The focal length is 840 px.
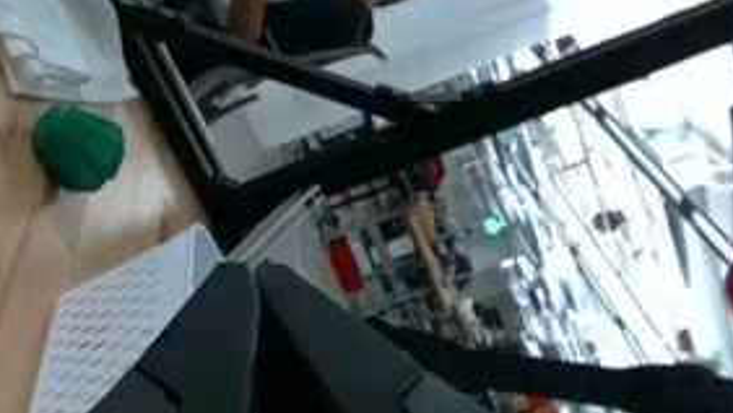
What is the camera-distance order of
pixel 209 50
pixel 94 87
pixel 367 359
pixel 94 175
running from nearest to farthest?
pixel 367 359 → pixel 94 175 → pixel 94 87 → pixel 209 50

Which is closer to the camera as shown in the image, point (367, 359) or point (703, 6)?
point (367, 359)

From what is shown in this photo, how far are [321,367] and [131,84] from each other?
697 mm

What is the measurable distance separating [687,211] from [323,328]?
14.574 ft

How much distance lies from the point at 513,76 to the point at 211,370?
74.8 centimetres

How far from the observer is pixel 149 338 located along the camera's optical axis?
0.37 metres

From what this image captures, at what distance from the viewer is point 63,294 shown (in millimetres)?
436

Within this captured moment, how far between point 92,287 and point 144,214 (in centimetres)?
20.7

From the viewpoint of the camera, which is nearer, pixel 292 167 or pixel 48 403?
pixel 48 403

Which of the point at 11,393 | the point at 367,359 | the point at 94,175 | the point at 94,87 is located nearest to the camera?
the point at 367,359

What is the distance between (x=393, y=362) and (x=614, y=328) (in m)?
4.37

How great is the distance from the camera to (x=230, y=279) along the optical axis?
0.319 feet

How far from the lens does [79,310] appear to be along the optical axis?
41.4 cm

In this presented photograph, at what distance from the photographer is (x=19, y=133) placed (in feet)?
1.49

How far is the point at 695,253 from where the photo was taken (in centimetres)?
425.7

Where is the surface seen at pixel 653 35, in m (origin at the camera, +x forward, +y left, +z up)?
(0.767, -0.236, 0.147)

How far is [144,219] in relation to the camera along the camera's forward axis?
622 mm

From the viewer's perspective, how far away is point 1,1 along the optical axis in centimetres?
46.3

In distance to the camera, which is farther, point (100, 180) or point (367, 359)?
point (100, 180)

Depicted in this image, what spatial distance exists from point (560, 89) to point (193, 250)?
0.47 meters

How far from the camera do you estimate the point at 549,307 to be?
14.067 ft

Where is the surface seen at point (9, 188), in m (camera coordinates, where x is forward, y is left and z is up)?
(0.417, 0.188, 0.009)

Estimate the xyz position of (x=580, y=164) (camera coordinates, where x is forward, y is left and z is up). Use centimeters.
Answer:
(435.8, -99.6, 20.9)
